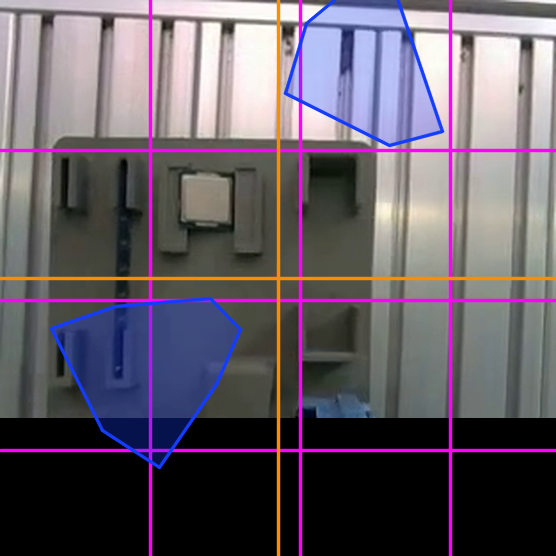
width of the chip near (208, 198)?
approx. 0.032 m
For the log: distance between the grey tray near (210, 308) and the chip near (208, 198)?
approx. 0.070 m
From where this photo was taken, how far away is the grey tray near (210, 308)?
approx. 0.454 m
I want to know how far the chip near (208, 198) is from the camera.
approx. 0.447 m
